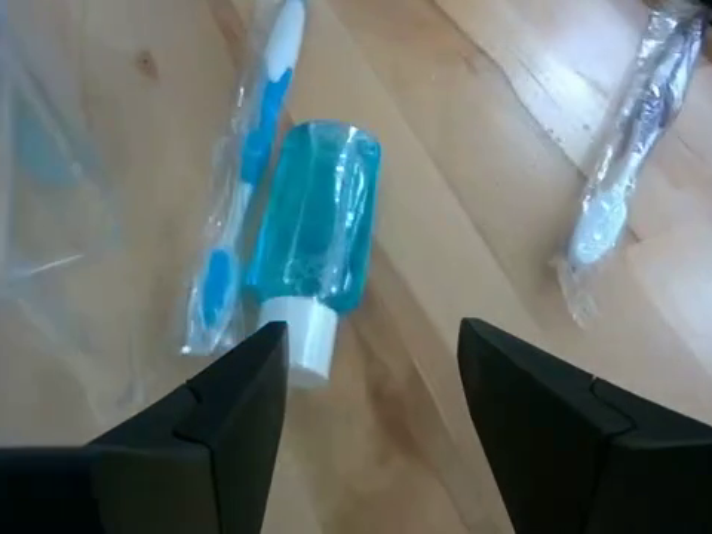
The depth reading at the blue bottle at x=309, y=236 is 14.7 cm.
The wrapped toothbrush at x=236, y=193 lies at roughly 17.0 cm from the camera.
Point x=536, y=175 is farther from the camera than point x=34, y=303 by 4.7 cm.
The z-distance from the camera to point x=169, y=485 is 4.6 cm.
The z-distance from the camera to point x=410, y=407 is 14.4 cm.
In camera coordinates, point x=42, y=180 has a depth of 16.9 cm.
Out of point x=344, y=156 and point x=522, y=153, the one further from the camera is point x=522, y=153.
